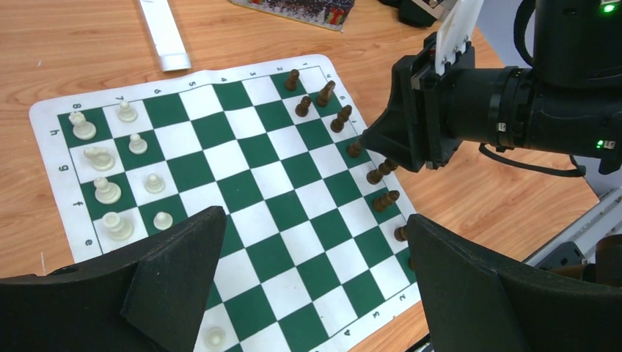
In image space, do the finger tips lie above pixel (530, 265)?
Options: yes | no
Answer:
yes
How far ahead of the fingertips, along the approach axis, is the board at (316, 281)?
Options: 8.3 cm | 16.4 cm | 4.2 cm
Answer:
4.2 cm
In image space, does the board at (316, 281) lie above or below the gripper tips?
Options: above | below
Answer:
below
